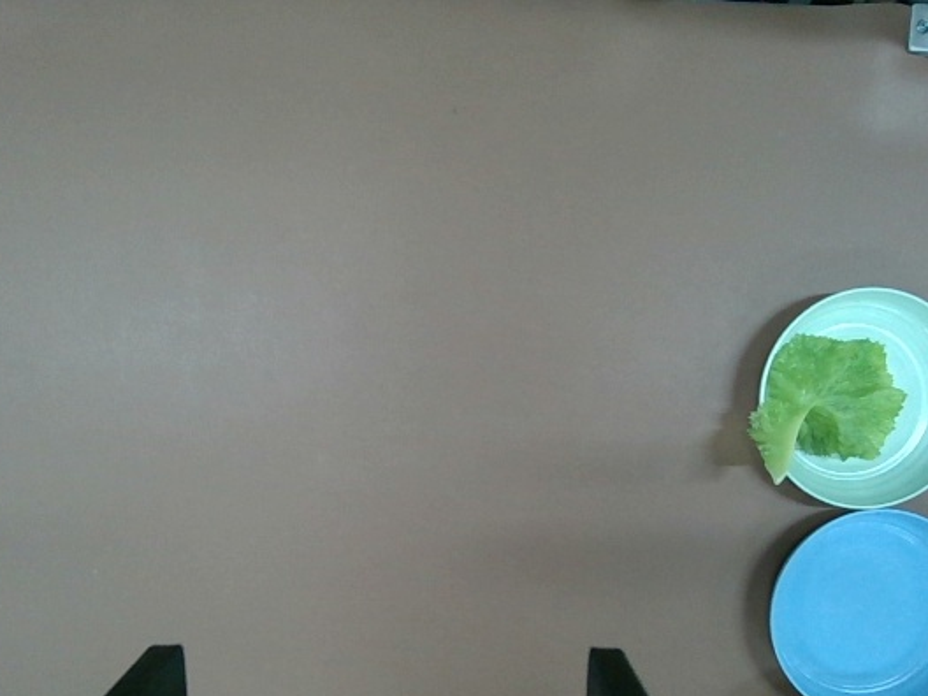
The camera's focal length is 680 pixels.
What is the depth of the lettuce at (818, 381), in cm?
61.5
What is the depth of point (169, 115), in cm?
60.2
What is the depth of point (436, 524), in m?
0.628
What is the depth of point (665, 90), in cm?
61.2
